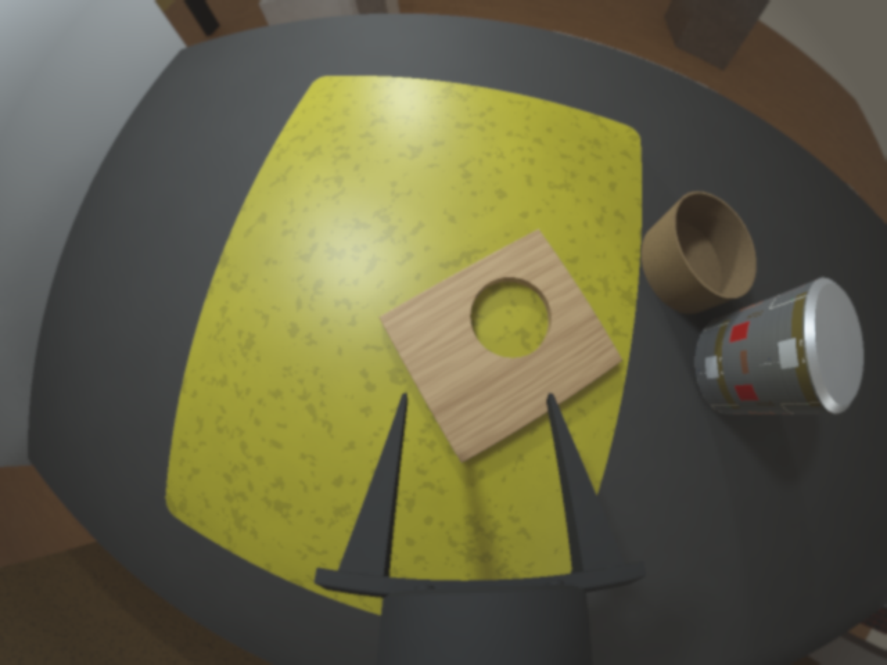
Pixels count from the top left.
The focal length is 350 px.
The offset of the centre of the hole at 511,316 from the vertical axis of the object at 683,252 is 14.6 centimetres.
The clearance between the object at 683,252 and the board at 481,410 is 5.6 centimetres.
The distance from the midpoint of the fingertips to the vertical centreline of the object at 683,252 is 18.7 centimetres.
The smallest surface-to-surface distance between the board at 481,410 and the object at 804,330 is 6.5 centimetres.
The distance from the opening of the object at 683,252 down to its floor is 4.1 centimetres.
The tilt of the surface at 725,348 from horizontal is 90°.
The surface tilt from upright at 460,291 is 90°.
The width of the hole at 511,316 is 5.1 centimetres.
